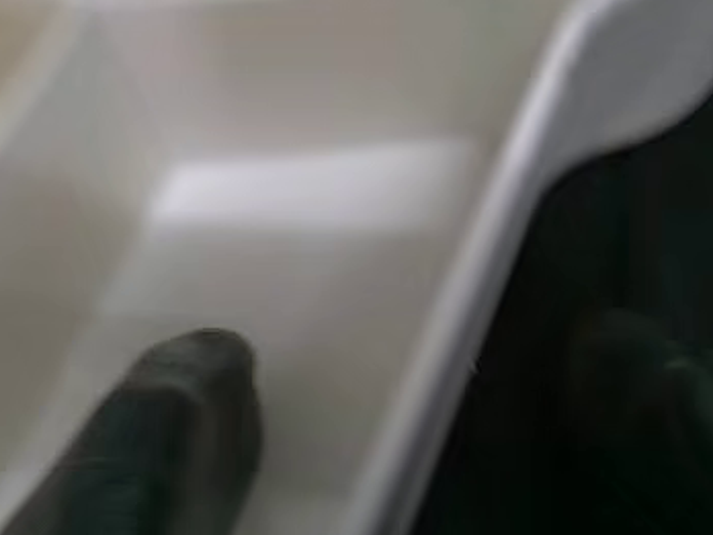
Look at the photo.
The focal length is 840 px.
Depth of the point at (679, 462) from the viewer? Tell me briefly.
Somewhere near 70 mm.

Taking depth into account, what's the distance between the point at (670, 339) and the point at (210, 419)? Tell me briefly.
approx 45 mm

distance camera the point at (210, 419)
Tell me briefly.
Close to 74 mm.

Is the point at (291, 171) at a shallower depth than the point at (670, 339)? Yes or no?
no

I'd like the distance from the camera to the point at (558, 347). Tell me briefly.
Approximately 99 mm.

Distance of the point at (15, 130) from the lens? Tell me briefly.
Somewhere near 110 mm.

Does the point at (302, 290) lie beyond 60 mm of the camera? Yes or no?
yes

